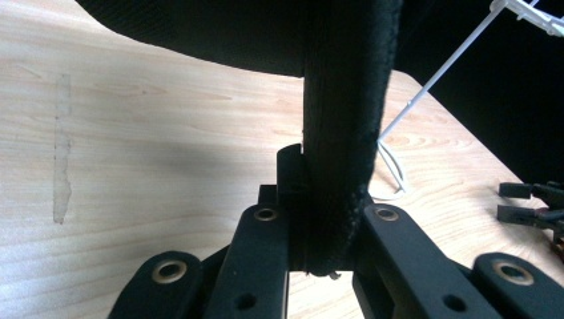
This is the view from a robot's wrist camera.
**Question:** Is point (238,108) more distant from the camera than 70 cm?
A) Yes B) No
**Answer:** B

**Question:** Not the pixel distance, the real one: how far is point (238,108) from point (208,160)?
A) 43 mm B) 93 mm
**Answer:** B

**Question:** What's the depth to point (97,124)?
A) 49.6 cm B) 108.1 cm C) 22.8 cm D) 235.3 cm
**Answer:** C

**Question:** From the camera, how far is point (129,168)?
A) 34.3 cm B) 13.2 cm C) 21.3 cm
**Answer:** C

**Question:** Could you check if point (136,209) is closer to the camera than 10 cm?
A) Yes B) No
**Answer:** B

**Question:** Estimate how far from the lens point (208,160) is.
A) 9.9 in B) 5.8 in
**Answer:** A

